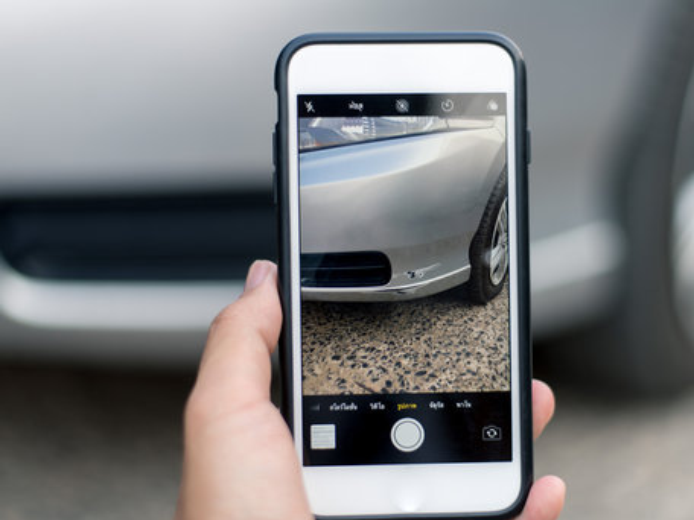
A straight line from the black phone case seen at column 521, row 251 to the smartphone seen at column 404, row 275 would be 40 millimeters long.
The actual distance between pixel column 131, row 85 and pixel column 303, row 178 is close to 113 millimeters.
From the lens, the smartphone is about 536 millimeters away.
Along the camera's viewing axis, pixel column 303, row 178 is 534 millimeters out.
